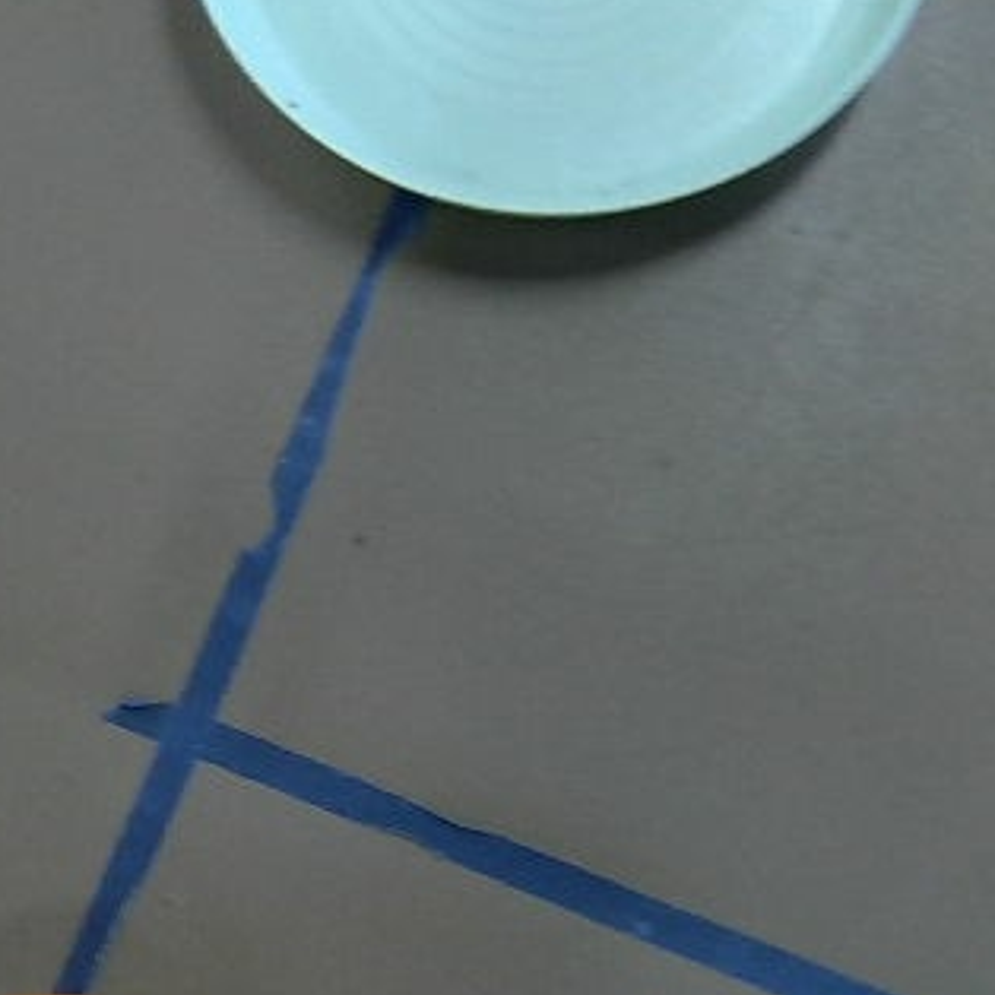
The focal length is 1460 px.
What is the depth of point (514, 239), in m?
0.36
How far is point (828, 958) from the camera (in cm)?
32.4
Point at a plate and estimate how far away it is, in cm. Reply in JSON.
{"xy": [511, 45], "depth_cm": 36.0}
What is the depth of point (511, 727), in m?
0.34
